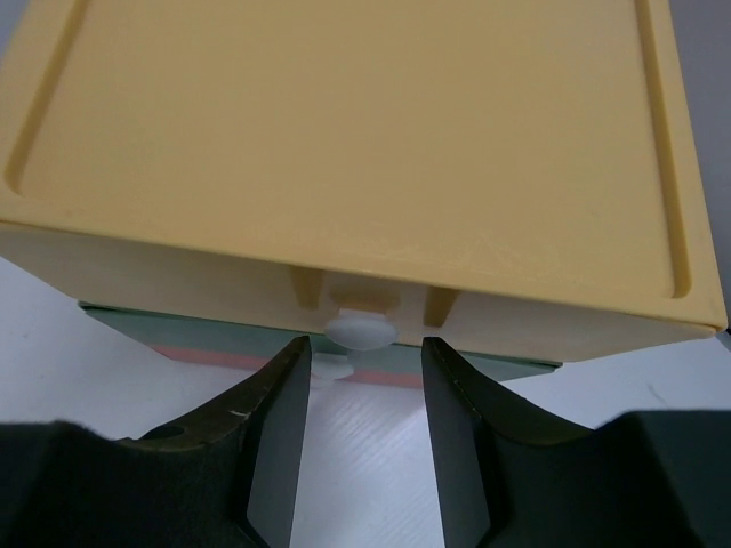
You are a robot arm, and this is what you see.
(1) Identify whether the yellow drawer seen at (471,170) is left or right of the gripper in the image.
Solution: right
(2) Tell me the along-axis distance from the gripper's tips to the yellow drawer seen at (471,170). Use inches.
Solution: 0.8
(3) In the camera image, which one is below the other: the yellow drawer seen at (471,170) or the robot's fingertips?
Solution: the robot's fingertips
